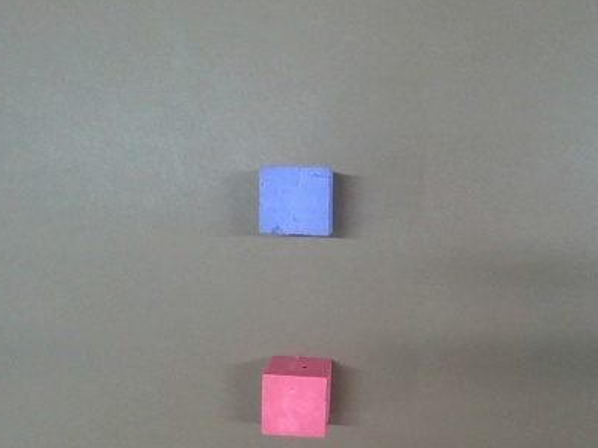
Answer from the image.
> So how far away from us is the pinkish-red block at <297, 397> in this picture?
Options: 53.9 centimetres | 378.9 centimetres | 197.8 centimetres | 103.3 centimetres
53.9 centimetres
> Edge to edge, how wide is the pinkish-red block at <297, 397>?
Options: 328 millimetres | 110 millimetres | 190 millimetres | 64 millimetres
64 millimetres
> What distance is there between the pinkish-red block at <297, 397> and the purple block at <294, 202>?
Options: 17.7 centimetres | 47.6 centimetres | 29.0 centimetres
17.7 centimetres
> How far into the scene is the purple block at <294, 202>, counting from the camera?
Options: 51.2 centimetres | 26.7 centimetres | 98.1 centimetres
51.2 centimetres
